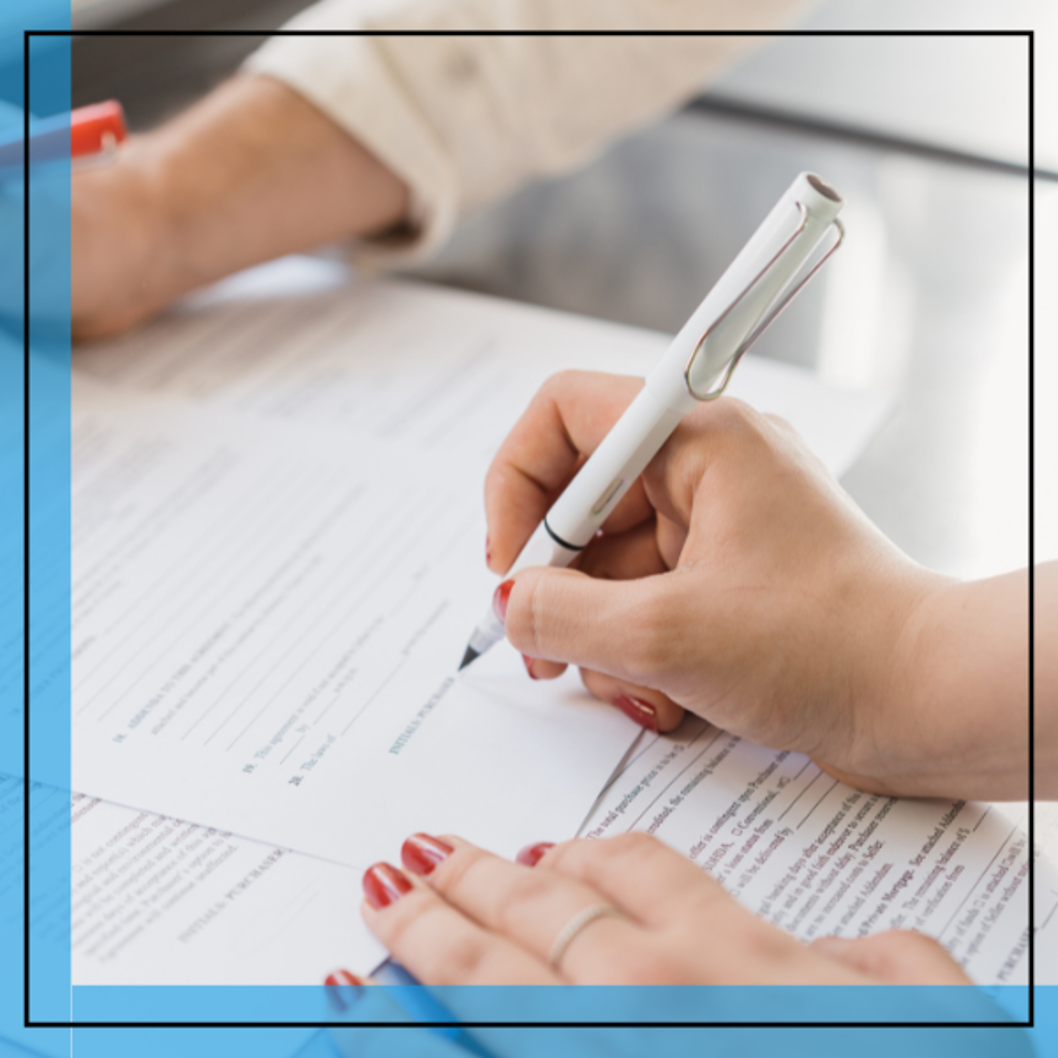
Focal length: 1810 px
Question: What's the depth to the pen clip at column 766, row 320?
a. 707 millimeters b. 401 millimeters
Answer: b

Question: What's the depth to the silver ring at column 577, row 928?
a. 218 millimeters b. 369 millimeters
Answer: b

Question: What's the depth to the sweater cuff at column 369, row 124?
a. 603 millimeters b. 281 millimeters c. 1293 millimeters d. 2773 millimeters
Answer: a

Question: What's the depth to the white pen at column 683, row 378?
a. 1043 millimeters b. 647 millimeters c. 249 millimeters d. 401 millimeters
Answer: d

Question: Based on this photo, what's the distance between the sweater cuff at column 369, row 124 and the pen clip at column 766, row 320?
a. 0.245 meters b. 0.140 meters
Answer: a

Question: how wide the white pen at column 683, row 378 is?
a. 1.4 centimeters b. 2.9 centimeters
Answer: a

